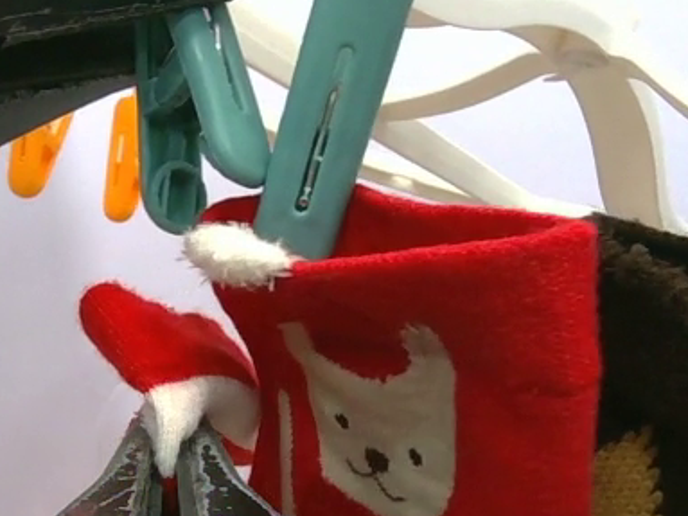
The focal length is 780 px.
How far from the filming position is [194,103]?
137mm

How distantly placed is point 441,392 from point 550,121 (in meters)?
0.513

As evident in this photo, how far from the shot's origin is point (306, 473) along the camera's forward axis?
0.444 feet

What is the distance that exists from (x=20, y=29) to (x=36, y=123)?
0.098ft

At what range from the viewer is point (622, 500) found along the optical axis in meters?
0.112

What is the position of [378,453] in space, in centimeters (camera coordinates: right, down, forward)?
(0.5, 3.1, 12.5)

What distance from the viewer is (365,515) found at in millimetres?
129

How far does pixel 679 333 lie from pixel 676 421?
0.012m

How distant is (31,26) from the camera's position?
0.114m

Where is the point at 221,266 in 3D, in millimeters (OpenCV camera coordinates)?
(-19, 1, 118)

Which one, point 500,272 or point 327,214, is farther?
point 327,214

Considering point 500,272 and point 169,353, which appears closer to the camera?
point 500,272

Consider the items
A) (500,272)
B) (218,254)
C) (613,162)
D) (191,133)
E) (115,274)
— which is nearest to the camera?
(500,272)

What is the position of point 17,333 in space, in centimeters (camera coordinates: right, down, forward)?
(-28.7, 6.5, 64.3)

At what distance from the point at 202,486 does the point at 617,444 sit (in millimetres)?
57

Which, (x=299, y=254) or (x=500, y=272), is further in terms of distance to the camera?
(x=299, y=254)

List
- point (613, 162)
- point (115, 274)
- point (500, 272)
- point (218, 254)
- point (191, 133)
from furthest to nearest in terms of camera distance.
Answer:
1. point (115, 274)
2. point (613, 162)
3. point (191, 133)
4. point (218, 254)
5. point (500, 272)

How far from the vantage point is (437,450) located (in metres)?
0.116

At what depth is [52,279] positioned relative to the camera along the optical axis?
63.9 cm

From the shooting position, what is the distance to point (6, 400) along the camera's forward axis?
64.5 cm

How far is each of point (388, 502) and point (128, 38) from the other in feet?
0.314

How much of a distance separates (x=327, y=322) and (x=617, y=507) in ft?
0.155

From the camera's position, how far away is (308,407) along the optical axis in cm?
13.1
